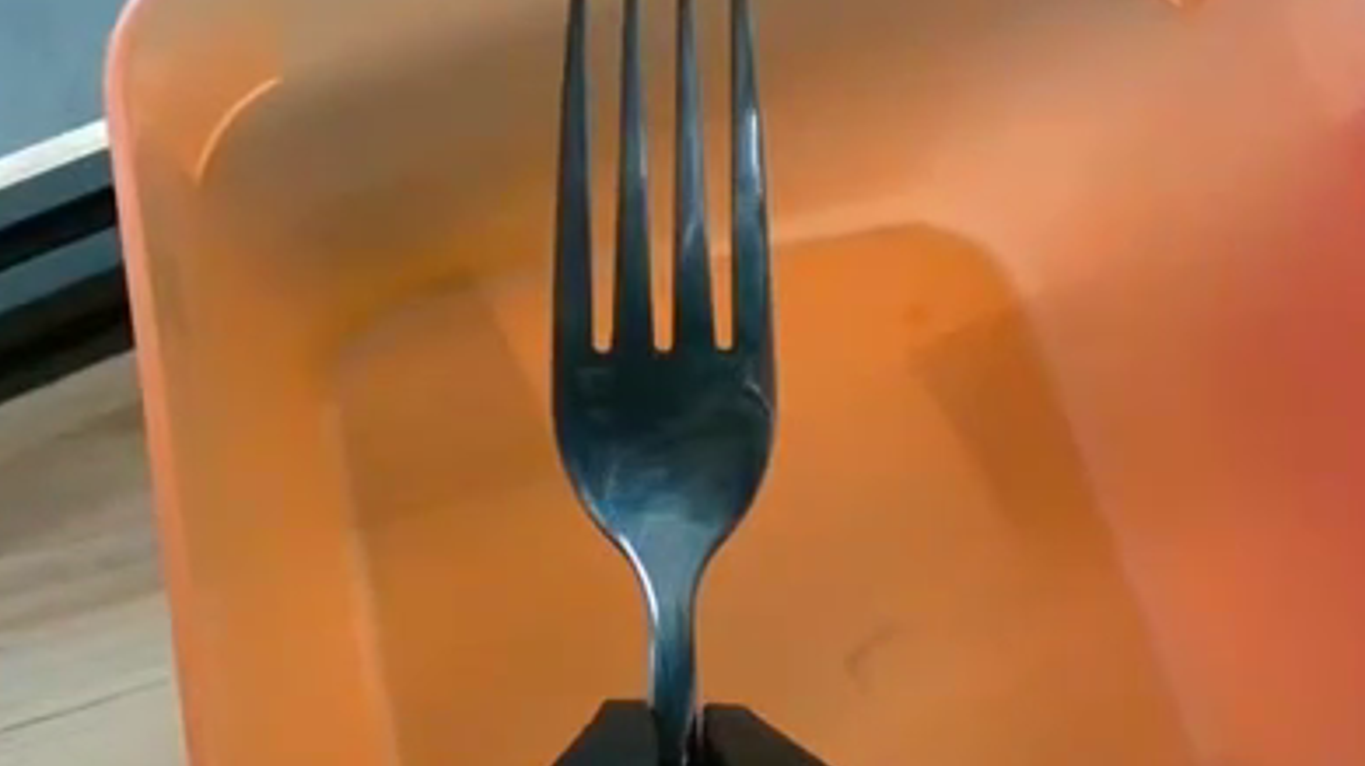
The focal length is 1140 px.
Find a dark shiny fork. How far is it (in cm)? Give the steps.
Pixel: (659, 407)
Opposite edges: (554, 367), (771, 367)
Size in pixels = 771 - 554 = 217 px
Actual size ≈ 2.0 cm
Distance from the camera = focal length · actual size / size in pixels = 1140 · 2.0 / 217 = 10.5 cm
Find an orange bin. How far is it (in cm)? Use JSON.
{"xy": [1198, 589], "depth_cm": 15.4}
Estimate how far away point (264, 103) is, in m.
0.12
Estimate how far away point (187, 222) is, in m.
0.12
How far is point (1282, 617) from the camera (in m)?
0.14
